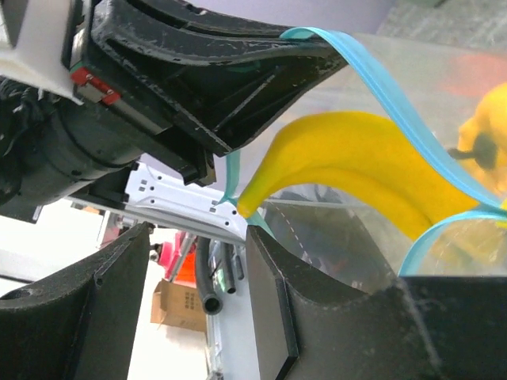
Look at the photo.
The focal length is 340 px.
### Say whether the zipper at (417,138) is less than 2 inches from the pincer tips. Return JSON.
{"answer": false}

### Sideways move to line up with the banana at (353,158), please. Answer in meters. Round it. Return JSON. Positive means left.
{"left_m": -0.08}

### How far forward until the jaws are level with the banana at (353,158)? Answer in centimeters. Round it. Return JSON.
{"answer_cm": 5}

